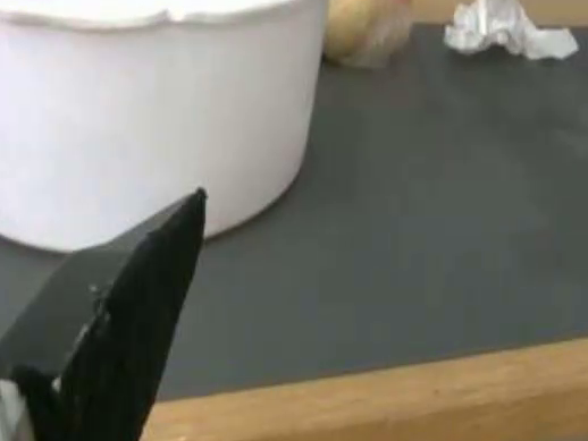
**Estimate, in the real 3D scene, the distance from the point at 481,366 to the point at 408,322. Answer in meters. A rough figure will do. Just the number.**
0.04

**What's the 3D distance the point at 178,109 to the point at 101,195? Answer in meters. A rough figure will do. Just the number.**
0.04

**Which one is less deep in the scene, the point at 481,366 or the point at 393,221?**
point at 481,366

